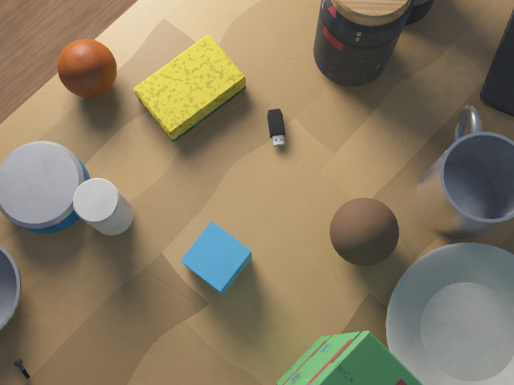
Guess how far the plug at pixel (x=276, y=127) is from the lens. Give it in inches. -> 25 inches
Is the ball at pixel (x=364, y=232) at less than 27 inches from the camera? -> yes
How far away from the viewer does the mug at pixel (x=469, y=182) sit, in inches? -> 25 inches
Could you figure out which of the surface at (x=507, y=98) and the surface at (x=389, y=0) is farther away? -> the surface at (x=507, y=98)
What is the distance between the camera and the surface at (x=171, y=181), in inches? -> 25 inches
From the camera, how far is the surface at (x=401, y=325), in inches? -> 23 inches
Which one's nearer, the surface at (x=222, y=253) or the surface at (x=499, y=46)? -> the surface at (x=222, y=253)
